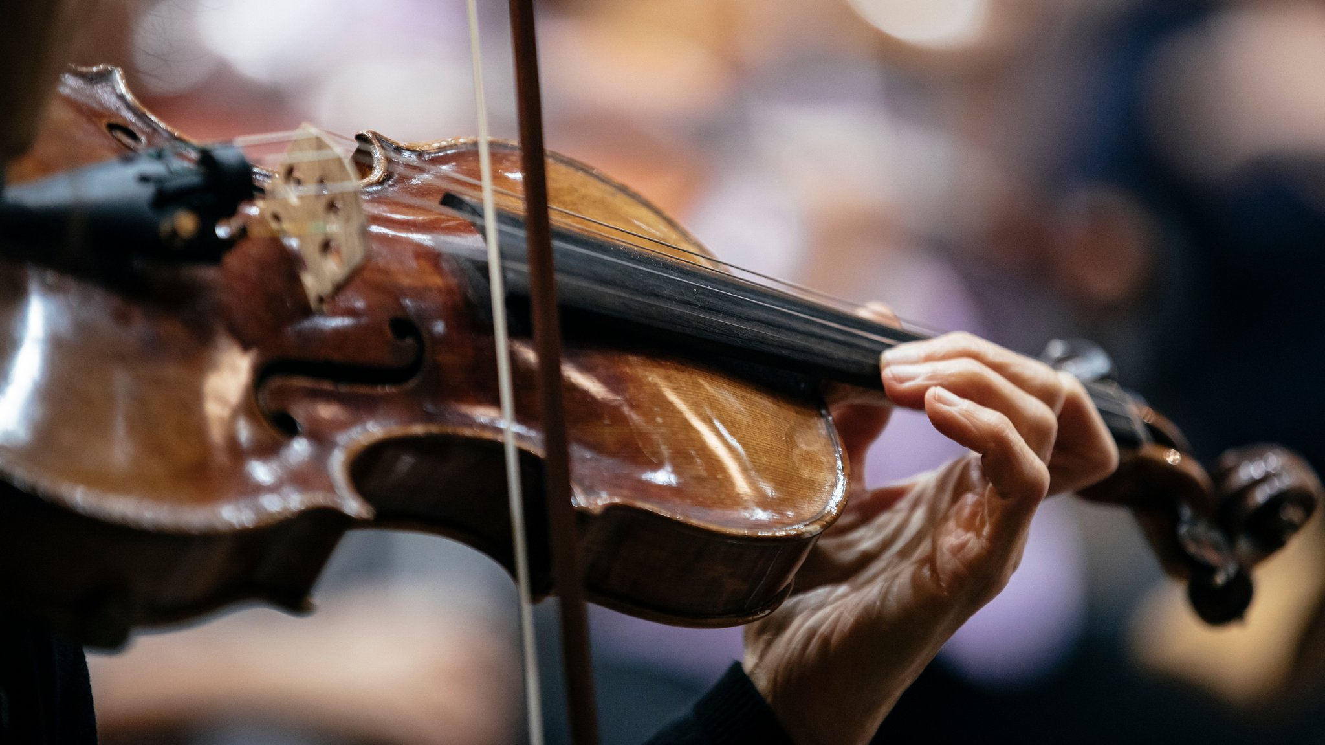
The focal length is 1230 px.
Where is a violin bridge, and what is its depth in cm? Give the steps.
Position in the image: (317, 212)
Edges: (302, 126), (325, 305)
Span in the image = sqrt((325 - 302)**2 + (305 - 126)**2) = 180 px
Physical span ~ 3.8 cm
Depth = focal length * physical span / span in the image = 1230 * 3.8 / 180 = 26.0 cm
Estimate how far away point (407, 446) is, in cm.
25.0
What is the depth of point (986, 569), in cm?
33.2
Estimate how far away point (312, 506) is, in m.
0.229
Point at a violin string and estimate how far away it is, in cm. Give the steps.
Position in the image: (688, 252)
Edges: (290, 133), (1125, 411)
Span in the image = sqrt((1125 - 290)**2 + (411 - 133)**2) = 880 px
Physical span ~ 23.3 cm
Depth = focal length * physical span / span in the image = 1230 * 23.3 / 880 = 32.6 cm
